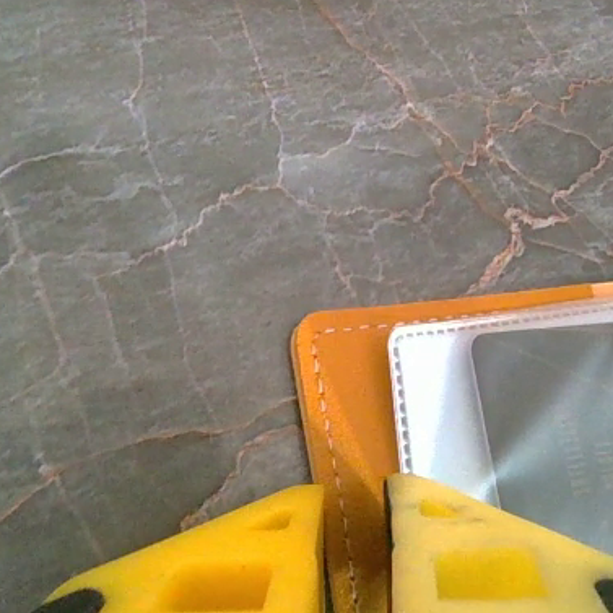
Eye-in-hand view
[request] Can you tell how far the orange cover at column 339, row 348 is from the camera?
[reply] 4.1 in.
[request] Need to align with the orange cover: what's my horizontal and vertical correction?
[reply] Left: 0.2 in / up: 0.6 in.
